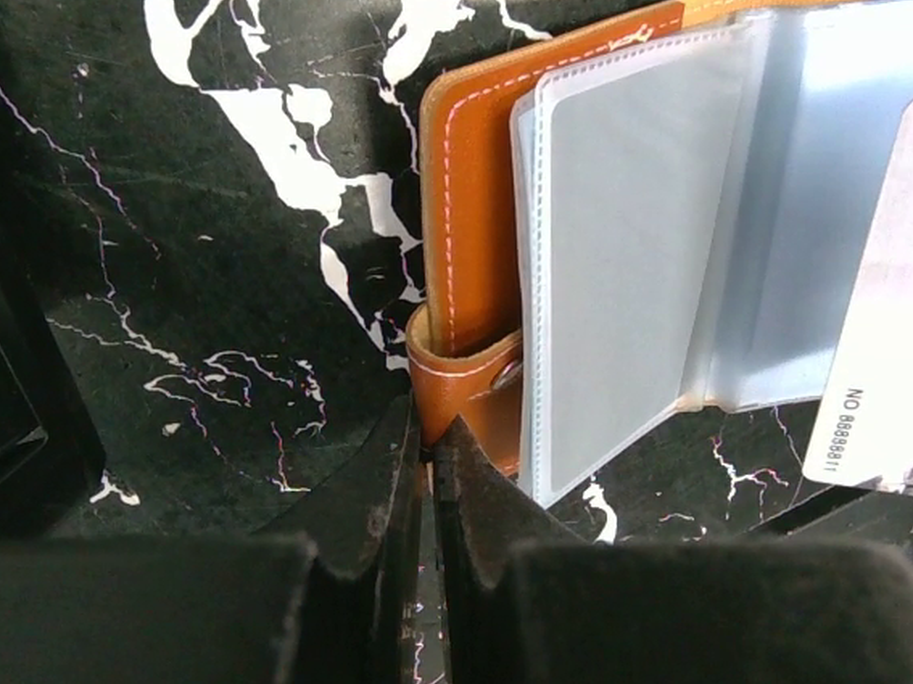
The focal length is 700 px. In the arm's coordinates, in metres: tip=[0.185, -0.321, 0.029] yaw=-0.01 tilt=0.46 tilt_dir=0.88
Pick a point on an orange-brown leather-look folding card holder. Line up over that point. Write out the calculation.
Orange-brown leather-look folding card holder: pixel (466, 342)
Going straight down, the gripper lands at: (409, 383)
Error right in the image ≈ 0.003 m
Error up in the image ≈ 0.026 m
Image right, in the arm's axes = (cos(yaw), sin(yaw)) = (cos(-0.01), sin(-0.01)) = (1.000, -0.010)
Image up, in the arm's axes = (-sin(yaw), cos(yaw)) = (0.010, 1.000)
Move = error right × image right + error up × image up = 0.003 × (1.000, -0.010) + 0.026 × (0.010, 1.000) = (0.003, 0.026) m
New position = tip + move = (0.185, -0.321) + (0.003, 0.026) = (0.188, -0.295) m
Distance to move = √(0.003² + 0.026²) = 0.026 m
Lined up before moving (within 0.02 m)? 0.026 ≥ 0.02, so no
